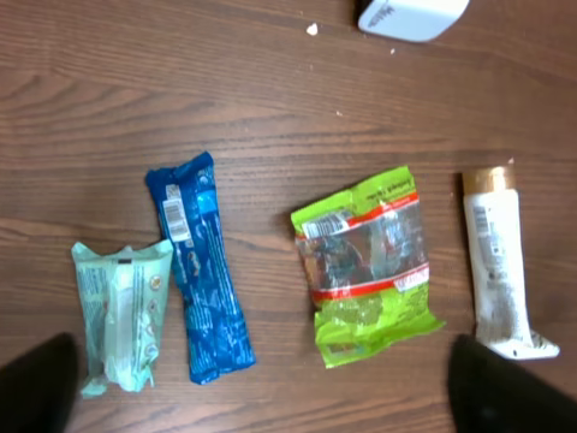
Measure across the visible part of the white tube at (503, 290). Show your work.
Actual size ≈ 19.8 cm
Opposite edges: (473, 171), (521, 359)
Apparent size = √((521 − 473)² + (359 − 171)²) = 194 px
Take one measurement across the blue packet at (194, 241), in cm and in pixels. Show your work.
Actual size ≈ 18.7 cm
Opposite edges: (178, 168), (225, 373)
Apparent size = √((225 − 178)² + (373 − 168)²) = 210 px
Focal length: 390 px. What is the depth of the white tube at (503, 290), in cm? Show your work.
Depth = focal length × actual size / apparent size = 390 × 19.8 / 194 = 39.8 cm
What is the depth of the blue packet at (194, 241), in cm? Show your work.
Depth = focal length × actual size / apparent size = 390 × 18.7 / 210 = 34.7 cm
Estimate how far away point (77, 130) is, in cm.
33.3
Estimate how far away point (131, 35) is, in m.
0.341
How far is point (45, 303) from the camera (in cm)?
33.1
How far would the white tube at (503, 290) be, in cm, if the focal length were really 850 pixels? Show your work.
Depth = focal length × actual size / apparent size = 850 × 19.8 / 194 = 86.8 cm
